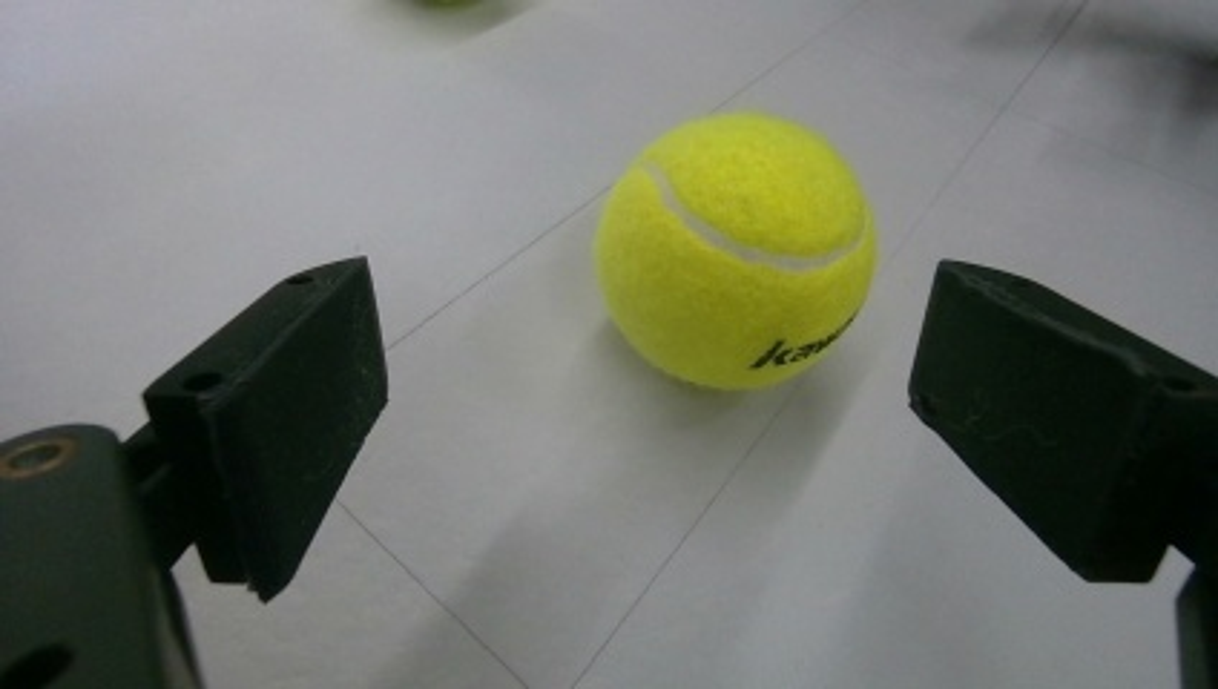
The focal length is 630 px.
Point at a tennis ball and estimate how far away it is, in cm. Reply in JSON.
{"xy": [733, 233], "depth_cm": 12.5}
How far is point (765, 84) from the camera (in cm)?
27.5
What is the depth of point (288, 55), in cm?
25.5
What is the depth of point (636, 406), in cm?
16.5
